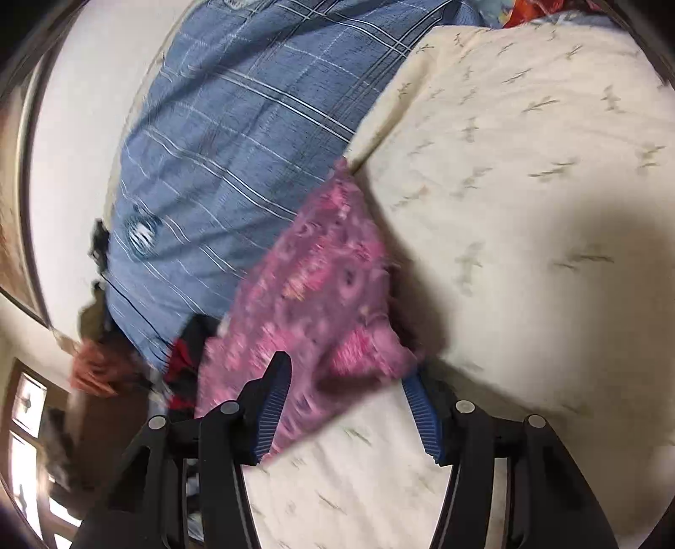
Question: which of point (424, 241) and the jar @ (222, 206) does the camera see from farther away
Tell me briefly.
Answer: I don't see any jar in this image.

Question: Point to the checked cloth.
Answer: (220, 148)

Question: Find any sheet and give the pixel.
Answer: (527, 190)

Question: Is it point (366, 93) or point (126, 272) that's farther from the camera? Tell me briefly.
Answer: That would be point (126, 272).

